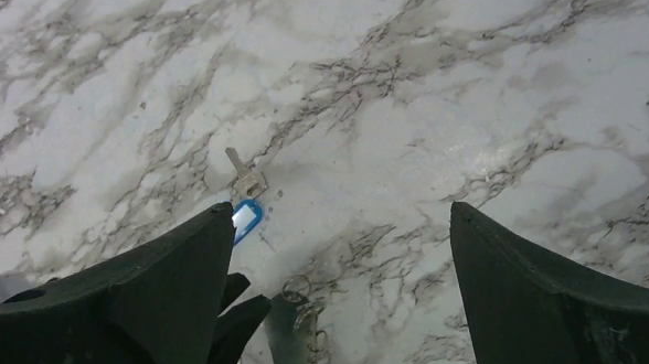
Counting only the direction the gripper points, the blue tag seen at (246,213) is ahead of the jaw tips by 12cm.
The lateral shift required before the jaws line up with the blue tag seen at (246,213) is 9cm left.
